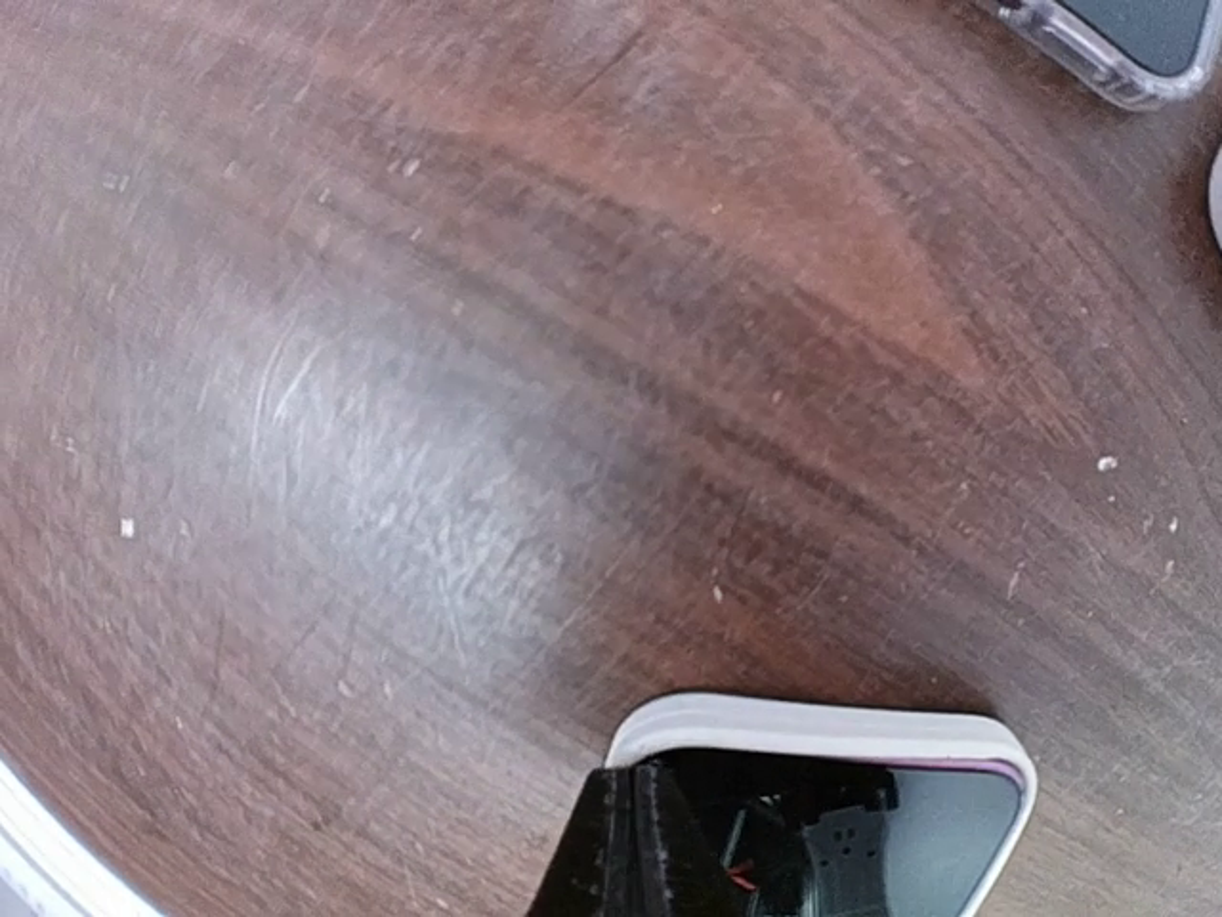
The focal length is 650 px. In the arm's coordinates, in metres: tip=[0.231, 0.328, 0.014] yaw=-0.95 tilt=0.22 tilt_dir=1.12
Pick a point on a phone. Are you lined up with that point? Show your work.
Phone: at (1093, 39)
Spot straight below the gripper: (634, 782)
Error right in the image ≈ 0.068 m
Error up in the image ≈ 0.116 m
Image right, in the arm's axes = (cos(yaw), sin(yaw)) = (cos(-0.95), sin(-0.95)) = (0.582, -0.813)
Image up, in the arm's axes = (-sin(yaw), cos(yaw)) = (0.813, 0.582)
Move = error right × image right + error up × image up = 0.068 × (0.582, -0.813) + 0.116 × (0.813, 0.582) = (0.134, 0.012) m
Goal = tip + move = (0.231, 0.328) + (0.134, 0.012) = (0.365, 0.340) m
Length of the move = √(0.134² + 0.012²) = 0.135 m
Lined up (within 0.02 m)? 0.135 ≥ 0.02, so no
